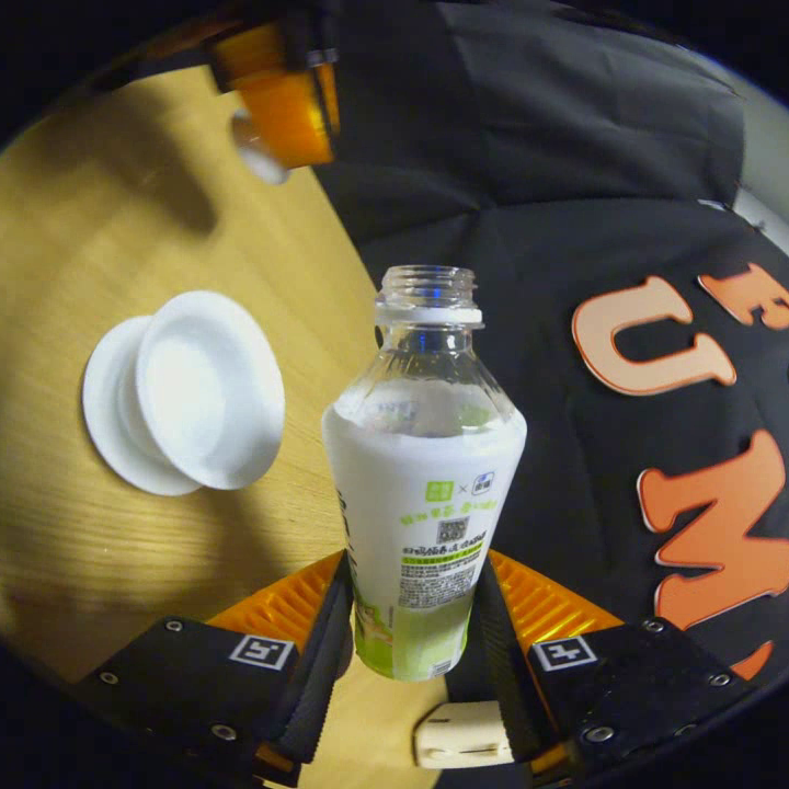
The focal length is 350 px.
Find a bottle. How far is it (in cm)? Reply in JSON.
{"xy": [422, 423], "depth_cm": 8.2}
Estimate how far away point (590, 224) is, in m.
0.75
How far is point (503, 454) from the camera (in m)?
0.09
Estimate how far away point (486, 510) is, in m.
0.09
